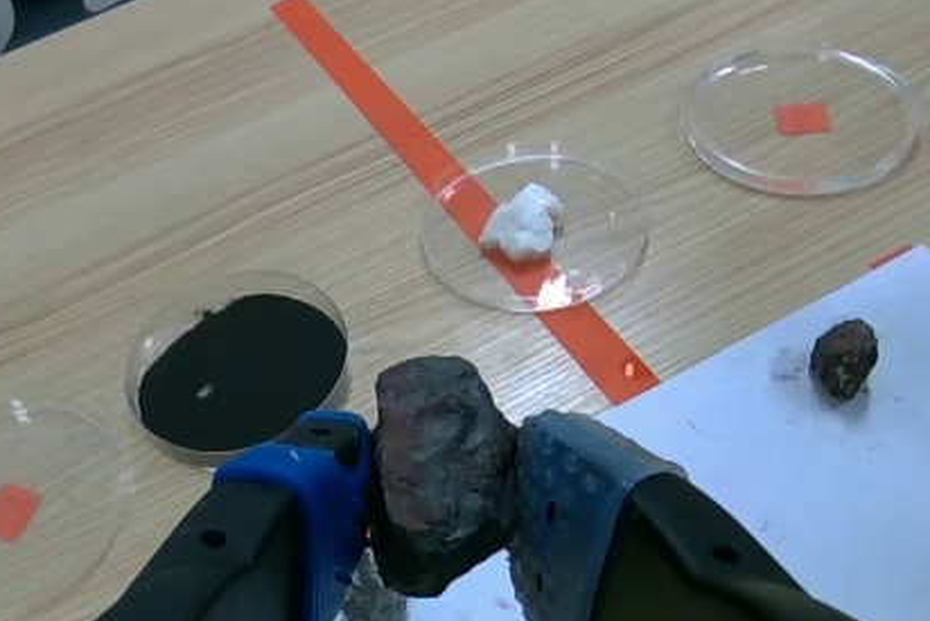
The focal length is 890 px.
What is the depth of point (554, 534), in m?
0.119
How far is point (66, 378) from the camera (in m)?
0.357
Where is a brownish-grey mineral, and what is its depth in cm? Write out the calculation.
Position in the image: (843, 355)
Endpoints: (821, 382), (872, 331)
Apparent size = √((872 − 821)² + (382 − 331)²) = 72 px
Actual size ≈ 2.2 cm
Distance from the camera = focal length × actual size / apparent size = 890 × 2.2 / 72 = 27.2 cm
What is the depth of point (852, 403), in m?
0.295
